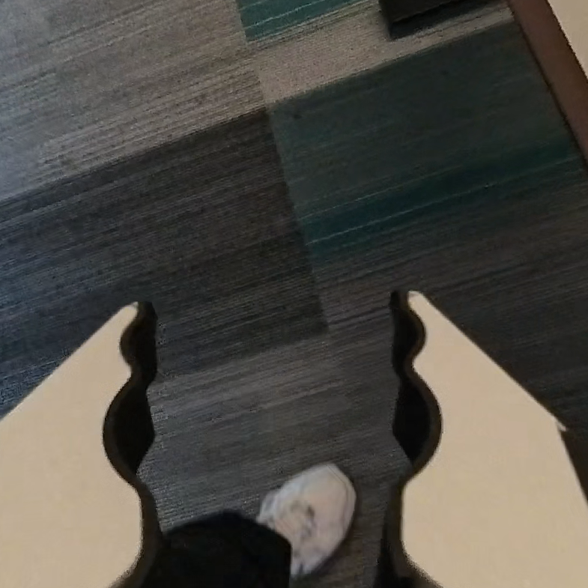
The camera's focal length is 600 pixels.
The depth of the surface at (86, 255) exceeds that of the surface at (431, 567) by 104.6 cm.
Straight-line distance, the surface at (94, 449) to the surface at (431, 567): 5.0 cm.
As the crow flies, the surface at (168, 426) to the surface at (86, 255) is 36.9 cm.
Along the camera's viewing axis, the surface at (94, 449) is 8.6 cm out.
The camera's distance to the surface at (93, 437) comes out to 8.9 cm.
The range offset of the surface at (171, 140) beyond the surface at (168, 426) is 20.7 cm.
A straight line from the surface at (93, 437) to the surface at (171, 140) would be 114.0 cm long.
